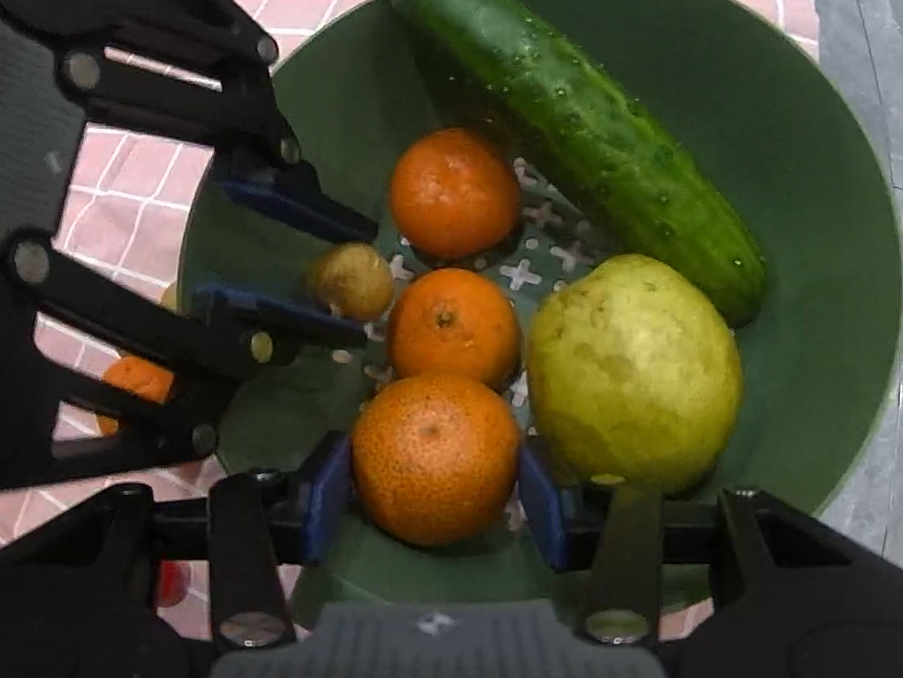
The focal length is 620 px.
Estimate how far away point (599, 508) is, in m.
0.10
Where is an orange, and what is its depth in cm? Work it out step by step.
Pixel: (436, 459)
Endpoints: (436, 372), (436, 546)
Apparent size = 546 − 372 = 174 px
True size ≈ 4.2 cm
Distance = focal length × true size / apparent size = 620 × 4.2 / 174 = 15.0 cm
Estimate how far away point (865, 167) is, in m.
0.14
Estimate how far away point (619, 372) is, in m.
0.15
